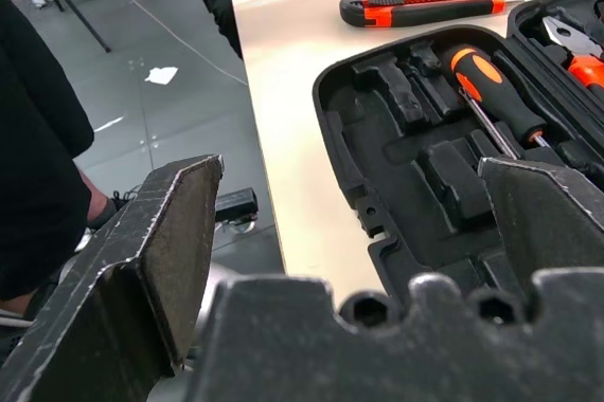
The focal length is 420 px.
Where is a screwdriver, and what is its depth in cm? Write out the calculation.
Position in the image: (498, 97)
Edges: (486, 109), (513, 86)
Apparent size = sqrt((513 - 486)^2 + (109 - 86)^2) = 35 px
True size ≈ 2.1 cm
Depth = focal length * true size / apparent size = 420 * 2.1 / 35 = 25.2 cm
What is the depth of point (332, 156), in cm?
24.4
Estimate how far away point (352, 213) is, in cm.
24.8
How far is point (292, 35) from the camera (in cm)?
36.5
